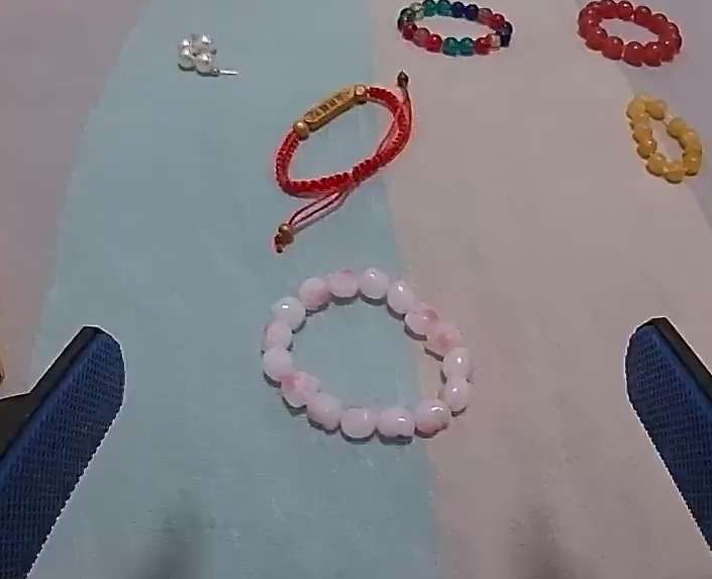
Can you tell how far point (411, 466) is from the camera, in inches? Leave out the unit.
7.8
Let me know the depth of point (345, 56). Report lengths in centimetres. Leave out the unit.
32.8
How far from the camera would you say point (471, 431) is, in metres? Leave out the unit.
0.204
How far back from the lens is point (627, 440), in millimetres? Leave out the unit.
199
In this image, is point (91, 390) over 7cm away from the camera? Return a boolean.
True
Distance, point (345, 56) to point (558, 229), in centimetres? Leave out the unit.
15.8
